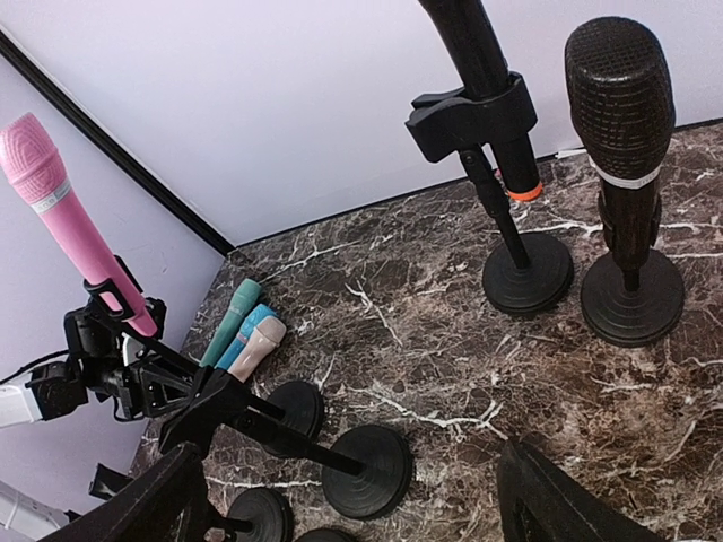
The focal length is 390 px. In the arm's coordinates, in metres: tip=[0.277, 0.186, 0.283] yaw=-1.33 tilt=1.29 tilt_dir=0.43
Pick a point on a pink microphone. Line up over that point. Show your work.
Pink microphone: pixel (31, 163)
Spot straight below the gripper: (533, 524)
Gap right in the image ≈ -0.175 m
Gap up in the image ≈ 0.163 m
Image right, in the arm's axes = (cos(yaw), sin(yaw)) = (cos(-1.33), sin(-1.33)) = (0.238, -0.971)
Image up, in the arm's axes = (-sin(yaw), cos(yaw)) = (0.971, 0.238)
Move = gap right * image right + gap up * image up = -0.175 * (0.238, -0.971) + 0.163 * (0.971, 0.238) = (0.117, 0.209) m
Target = tip + move = (0.277, 0.186) + (0.117, 0.209) = (0.394, 0.395) m
Length of the move = sqrt(0.117^2 + 0.209^2) = 0.240 m
Already lined up (within 0.02 m)? 0.240 >= 0.02, so no
